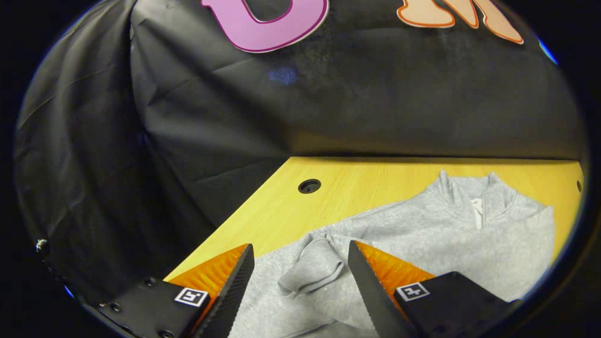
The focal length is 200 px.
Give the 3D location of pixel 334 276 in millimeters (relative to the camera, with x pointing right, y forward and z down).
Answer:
(45, 213, 158)

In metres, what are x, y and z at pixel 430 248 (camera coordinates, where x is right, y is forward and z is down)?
(0.196, 0.217, 0.136)

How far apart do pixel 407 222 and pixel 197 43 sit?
65.2 cm

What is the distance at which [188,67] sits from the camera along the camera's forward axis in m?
0.388

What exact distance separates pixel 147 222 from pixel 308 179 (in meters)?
0.640

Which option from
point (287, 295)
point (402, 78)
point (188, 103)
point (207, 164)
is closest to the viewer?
point (287, 295)

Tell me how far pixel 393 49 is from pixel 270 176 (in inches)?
19.96

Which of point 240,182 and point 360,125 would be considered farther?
point 240,182

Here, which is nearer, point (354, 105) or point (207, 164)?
point (354, 105)

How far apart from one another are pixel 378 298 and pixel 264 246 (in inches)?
11.28

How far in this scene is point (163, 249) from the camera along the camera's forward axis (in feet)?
1.857

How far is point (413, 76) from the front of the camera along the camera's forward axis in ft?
0.927

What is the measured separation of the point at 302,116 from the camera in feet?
1.462

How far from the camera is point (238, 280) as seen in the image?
96 mm

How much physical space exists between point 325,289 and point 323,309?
0.032m

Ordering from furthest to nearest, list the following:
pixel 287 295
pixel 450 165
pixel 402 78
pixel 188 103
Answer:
pixel 188 103, pixel 450 165, pixel 402 78, pixel 287 295

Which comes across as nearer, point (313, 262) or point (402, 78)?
point (313, 262)

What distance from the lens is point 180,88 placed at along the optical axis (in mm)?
442

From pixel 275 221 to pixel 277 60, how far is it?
1.300ft

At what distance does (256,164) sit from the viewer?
1.880 ft

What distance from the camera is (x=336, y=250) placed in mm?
260

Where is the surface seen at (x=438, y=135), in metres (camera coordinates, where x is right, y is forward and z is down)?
(0.298, 0.334, -0.081)

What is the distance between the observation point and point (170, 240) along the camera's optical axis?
61.0cm
